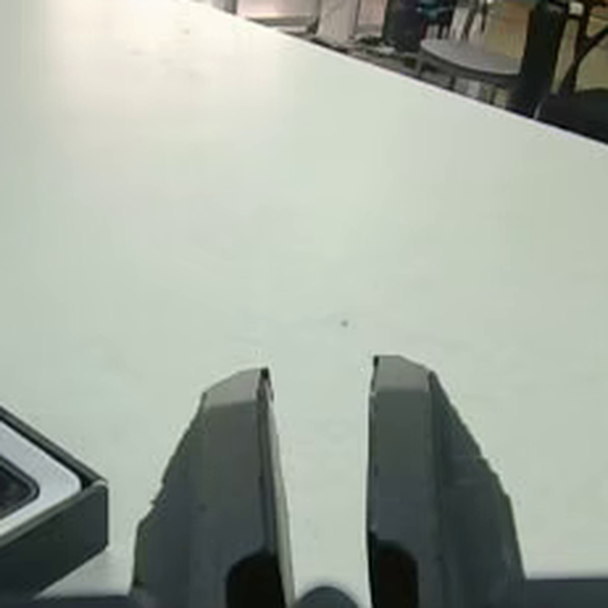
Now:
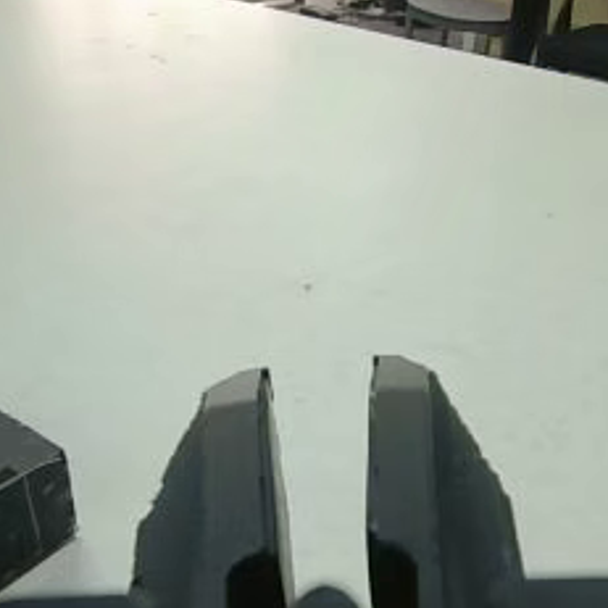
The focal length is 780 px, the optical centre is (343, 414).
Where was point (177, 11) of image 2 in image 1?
[198, 27]
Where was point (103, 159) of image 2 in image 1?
[133, 171]
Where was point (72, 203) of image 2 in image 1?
[101, 213]
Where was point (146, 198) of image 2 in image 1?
[175, 216]
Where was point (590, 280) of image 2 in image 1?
out of view
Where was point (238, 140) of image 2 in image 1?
[267, 167]
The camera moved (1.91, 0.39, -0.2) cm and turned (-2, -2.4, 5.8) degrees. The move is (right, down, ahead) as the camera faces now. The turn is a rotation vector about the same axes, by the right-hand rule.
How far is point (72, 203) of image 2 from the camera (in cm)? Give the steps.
Match in image 1: (101, 213)
Lens distortion: small
Corrected for the turn = (101, 213) rotated by (2, 2.4, -5.8) degrees = (114, 210)
Parallax in x = 114 − 72 = 42 px
Pixels from centre = 114 − 343 = -229 px
Depth = (focal length × move right − pixels from centre × move ahead) ÷ parallax = (780 × 1.91 − (-229) × (-0.2)) ÷ 42 = (1489.8 − 45.8) ÷ 42 = 1444 ÷ 42 = 34.4 cm
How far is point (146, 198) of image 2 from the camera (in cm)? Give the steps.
Match in image 1: (175, 216)
Lens distortion: small
Corrected for the turn = (175, 216) rotated by (2, 2.4, -5.8) degrees = (187, 205)
Parallax in x = 187 − 146 = 41 px
Pixels from centre = 187 − 343 = -156 px
Depth = (focal length × move right − pixels from centre × move ahead) ÷ parallax = (780 × 1.91 − (-156) × (-0.2)) ÷ 41 = (1489.8 − 31.2) ÷ 41 = 1458.6 ÷ 41 = 35.6 cm
